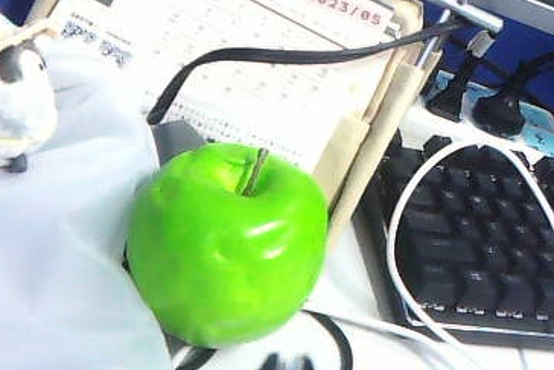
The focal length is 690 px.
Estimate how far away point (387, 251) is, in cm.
37.0
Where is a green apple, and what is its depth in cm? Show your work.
Pixel: (226, 244)
Endpoints: (216, 345), (235, 145)
Size in the image = √((235 − 216)² + (345 − 145)²) = 201 px
True size ≈ 8.1 cm
Depth = focal length × true size ÷ size in the image = 690 × 8.1 ÷ 201 = 27.8 cm
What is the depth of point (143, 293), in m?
0.27
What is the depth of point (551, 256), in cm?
39.3
